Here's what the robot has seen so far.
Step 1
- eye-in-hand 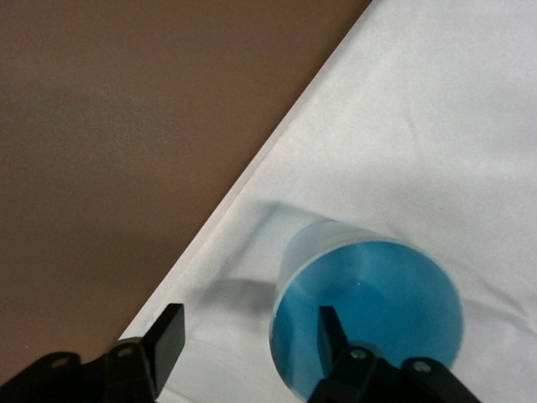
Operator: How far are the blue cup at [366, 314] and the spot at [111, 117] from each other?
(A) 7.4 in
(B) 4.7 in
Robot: (A)
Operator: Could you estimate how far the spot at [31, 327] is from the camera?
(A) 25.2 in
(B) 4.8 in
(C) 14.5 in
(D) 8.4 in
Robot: (D)
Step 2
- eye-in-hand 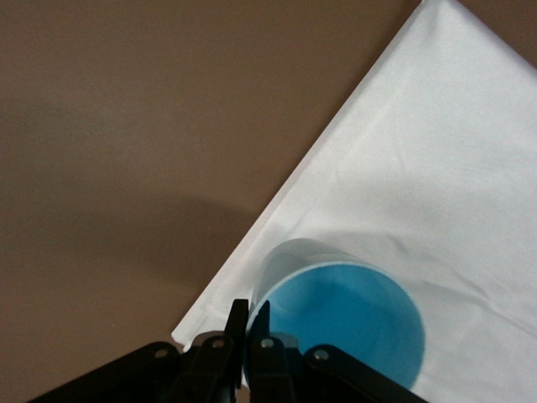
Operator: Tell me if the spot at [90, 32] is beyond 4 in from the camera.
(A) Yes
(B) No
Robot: (A)
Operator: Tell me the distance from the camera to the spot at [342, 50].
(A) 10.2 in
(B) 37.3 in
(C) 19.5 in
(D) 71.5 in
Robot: (A)
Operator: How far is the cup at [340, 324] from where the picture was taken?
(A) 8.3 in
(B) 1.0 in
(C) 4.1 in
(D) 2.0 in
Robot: (A)
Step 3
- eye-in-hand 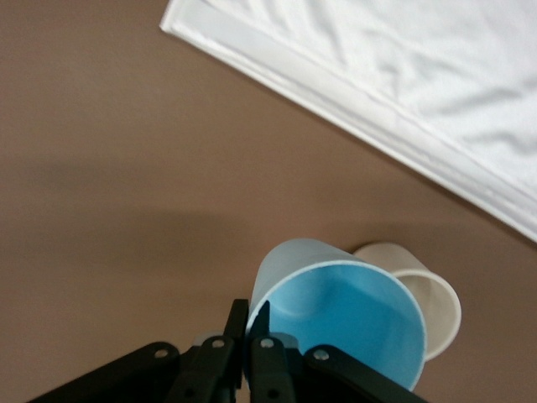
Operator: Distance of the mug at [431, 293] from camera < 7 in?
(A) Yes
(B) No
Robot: (B)
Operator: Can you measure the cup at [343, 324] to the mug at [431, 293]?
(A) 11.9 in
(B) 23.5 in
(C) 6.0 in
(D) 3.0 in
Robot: (C)
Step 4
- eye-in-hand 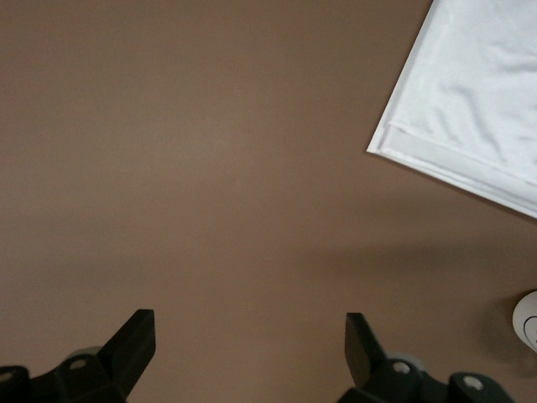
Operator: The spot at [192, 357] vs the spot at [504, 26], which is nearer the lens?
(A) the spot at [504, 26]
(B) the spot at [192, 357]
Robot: (A)
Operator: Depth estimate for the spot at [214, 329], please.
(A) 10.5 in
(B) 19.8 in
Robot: (B)
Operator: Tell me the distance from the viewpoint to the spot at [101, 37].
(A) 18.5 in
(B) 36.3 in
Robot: (A)
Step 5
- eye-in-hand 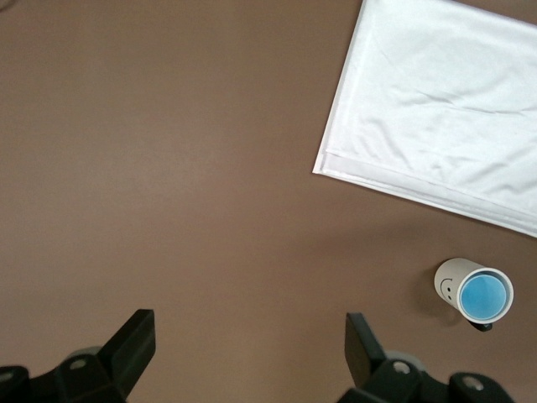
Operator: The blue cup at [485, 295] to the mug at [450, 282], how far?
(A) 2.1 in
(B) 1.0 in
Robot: (A)
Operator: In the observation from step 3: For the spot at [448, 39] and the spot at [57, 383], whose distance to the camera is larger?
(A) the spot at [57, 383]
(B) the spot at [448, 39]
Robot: (A)
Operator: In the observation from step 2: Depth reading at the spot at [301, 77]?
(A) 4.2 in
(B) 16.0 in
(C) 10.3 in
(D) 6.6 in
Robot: (C)
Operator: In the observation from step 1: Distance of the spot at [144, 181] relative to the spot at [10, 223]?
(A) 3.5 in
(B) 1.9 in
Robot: (A)
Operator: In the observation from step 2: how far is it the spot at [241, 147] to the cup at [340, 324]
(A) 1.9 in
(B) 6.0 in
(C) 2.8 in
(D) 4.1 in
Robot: (B)
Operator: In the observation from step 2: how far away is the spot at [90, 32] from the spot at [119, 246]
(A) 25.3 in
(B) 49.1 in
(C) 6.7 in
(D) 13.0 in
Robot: (C)
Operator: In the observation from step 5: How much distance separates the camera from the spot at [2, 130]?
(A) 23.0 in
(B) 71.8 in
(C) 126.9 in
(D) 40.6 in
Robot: (A)
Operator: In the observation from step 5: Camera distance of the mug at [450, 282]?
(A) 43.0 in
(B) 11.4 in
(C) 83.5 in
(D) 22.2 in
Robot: (D)
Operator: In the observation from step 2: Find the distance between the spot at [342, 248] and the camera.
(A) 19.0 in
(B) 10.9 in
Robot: (B)
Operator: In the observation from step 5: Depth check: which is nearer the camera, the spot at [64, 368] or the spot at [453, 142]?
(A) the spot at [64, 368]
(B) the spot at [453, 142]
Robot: (A)
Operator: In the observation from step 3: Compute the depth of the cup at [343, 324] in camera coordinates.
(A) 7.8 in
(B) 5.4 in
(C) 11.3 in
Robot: (A)
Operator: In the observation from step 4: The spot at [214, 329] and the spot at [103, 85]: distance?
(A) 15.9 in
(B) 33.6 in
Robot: (A)
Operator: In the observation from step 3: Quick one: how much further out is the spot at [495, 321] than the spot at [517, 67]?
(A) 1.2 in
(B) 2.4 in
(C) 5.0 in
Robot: (B)
